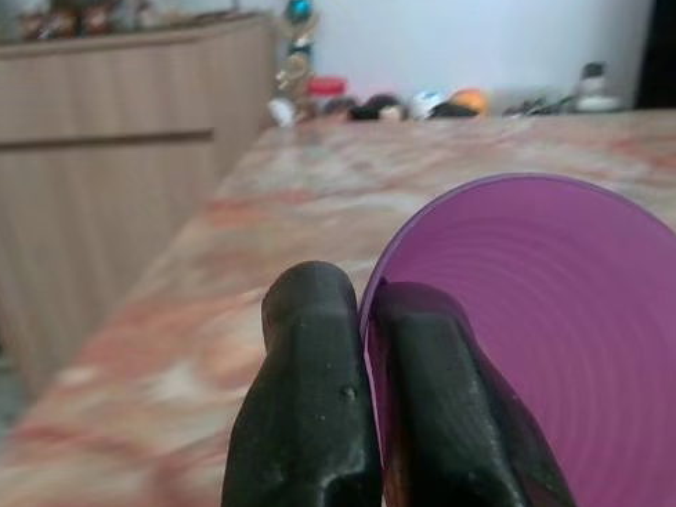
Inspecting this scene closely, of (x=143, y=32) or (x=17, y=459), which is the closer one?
(x=17, y=459)

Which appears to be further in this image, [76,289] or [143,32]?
[76,289]

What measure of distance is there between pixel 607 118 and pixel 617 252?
88.8 cm

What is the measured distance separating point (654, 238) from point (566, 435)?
0.05m

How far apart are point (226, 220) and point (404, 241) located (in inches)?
18.75

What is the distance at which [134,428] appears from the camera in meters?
0.30

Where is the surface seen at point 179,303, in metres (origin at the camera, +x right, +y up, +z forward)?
(-0.123, -0.039, 0.424)

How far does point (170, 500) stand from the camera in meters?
0.26

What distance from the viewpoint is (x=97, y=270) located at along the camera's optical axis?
110.0 cm

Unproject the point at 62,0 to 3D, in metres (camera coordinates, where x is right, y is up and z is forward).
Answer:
(-0.536, 0.493, 1.033)

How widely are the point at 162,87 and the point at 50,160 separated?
275mm

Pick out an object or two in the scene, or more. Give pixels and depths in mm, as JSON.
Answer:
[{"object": "purple bowl", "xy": [566, 361], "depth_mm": 136}]

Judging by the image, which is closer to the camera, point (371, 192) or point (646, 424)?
point (646, 424)

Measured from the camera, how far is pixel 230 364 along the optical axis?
0.35 m

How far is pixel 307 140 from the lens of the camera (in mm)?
840

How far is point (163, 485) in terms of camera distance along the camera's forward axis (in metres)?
0.27

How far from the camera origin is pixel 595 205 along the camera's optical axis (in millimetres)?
121

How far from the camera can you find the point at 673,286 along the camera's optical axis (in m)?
0.12
